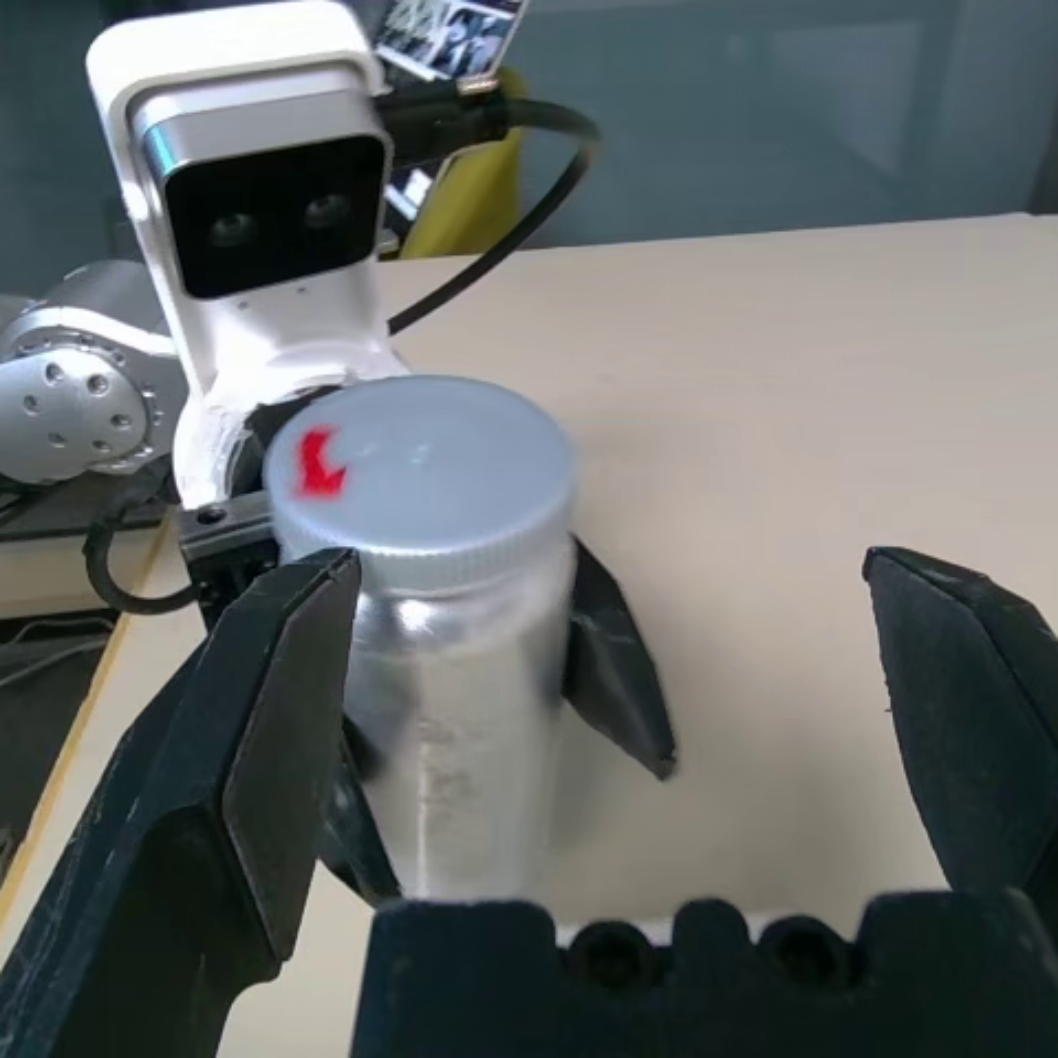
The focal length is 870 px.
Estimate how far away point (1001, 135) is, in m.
1.343
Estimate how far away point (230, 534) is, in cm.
17.7
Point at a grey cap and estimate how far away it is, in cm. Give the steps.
Pixel: (441, 474)
Endpoints: (265, 483), (574, 483)
Size in the image = 574 - 265 = 309 px
True size ≈ 5.2 cm
Depth = focal length · true size / size in the image = 870 · 5.2 / 309 = 14.6 cm
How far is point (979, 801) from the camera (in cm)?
9.2
